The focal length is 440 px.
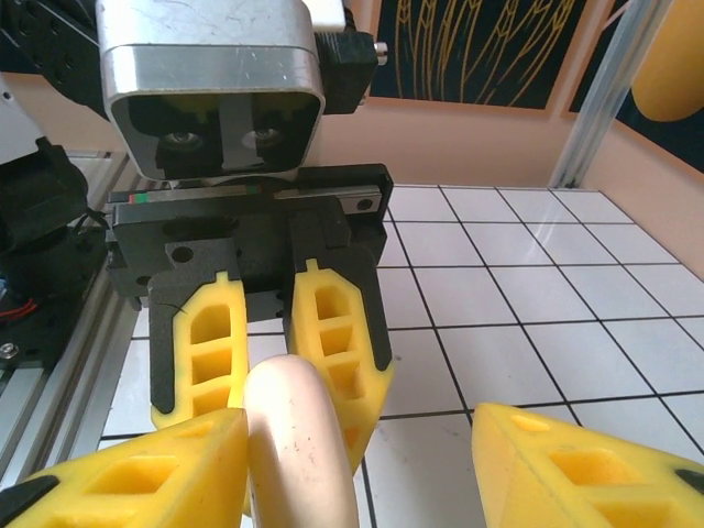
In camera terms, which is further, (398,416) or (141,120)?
(398,416)

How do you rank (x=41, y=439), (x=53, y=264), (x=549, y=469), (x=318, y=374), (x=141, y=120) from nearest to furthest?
1. (x=549, y=469)
2. (x=141, y=120)
3. (x=318, y=374)
4. (x=41, y=439)
5. (x=53, y=264)

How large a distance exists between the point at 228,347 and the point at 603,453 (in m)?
0.090

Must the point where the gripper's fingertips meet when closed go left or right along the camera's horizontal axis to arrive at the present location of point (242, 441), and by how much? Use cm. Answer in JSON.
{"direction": "left", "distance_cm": 2.4}

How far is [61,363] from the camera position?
0.374m

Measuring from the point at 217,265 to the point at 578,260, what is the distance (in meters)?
0.574

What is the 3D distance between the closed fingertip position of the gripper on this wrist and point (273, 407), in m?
0.020

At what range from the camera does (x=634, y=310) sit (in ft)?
1.690

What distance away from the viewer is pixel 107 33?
0.251ft

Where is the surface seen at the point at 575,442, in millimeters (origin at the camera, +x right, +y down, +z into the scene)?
(37, 28, 70)

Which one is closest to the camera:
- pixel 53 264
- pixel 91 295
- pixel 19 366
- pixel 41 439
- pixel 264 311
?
pixel 264 311

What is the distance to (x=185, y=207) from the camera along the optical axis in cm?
13.5

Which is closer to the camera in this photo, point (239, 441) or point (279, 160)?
point (239, 441)

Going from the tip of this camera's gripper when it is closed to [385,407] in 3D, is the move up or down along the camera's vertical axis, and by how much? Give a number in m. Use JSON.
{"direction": "down", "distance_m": 0.086}

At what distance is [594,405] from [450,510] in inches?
7.25

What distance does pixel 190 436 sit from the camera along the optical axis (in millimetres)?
78

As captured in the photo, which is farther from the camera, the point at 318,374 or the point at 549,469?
the point at 318,374

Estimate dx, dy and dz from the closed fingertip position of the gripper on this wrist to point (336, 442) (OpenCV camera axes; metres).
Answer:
(-0.005, 0.003, 0.001)

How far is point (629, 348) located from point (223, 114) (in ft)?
1.684

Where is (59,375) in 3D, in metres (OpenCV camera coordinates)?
(-0.247, 0.090, 0.364)

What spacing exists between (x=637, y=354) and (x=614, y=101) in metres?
0.465

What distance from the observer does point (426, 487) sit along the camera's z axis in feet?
1.072

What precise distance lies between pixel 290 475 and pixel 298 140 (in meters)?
0.073

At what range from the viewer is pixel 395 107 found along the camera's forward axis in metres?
0.691

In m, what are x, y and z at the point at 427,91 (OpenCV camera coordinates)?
(0.120, -0.279, 0.684)

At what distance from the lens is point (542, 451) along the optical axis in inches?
2.67

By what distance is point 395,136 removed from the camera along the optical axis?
720 mm
